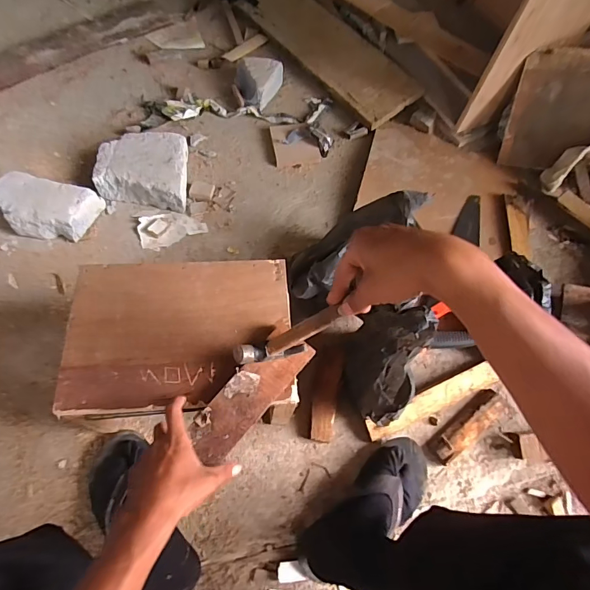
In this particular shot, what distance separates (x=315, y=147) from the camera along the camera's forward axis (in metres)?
1.03

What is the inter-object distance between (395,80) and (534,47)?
31.7cm

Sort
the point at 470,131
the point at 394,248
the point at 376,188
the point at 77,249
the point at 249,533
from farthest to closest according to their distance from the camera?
the point at 470,131
the point at 376,188
the point at 77,249
the point at 249,533
the point at 394,248

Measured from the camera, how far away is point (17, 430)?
2.304 feet

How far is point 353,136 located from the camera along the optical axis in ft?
3.53

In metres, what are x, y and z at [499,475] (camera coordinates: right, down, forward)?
(0.378, 0.333, 0.771)

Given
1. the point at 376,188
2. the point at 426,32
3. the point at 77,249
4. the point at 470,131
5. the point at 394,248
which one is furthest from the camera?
the point at 426,32

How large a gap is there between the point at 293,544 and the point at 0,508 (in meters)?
0.48

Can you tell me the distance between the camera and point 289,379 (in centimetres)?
54.7

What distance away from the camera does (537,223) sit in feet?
3.27

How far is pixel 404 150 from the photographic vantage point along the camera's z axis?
1061mm

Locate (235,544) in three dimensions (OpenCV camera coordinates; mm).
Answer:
(-100, 415, 678)

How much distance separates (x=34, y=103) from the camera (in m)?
1.05

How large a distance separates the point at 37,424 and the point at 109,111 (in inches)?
31.58

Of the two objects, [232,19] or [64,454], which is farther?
[232,19]

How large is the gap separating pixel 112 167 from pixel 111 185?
39mm

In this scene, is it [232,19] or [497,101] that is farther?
[232,19]

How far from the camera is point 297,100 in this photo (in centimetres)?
112.6

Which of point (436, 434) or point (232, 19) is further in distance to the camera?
point (232, 19)

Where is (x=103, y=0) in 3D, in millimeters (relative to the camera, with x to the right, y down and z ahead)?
(-611, -938, 1260)

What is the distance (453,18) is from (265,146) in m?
0.85

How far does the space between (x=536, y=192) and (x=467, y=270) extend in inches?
35.09

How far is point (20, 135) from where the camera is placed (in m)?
0.99
